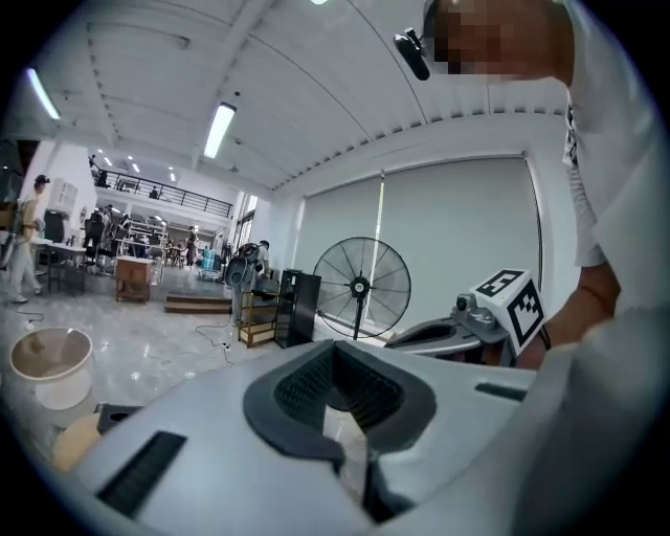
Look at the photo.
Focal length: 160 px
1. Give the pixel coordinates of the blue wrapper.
No blue wrapper in this image.
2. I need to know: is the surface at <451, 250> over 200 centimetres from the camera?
No.
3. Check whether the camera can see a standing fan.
Yes.
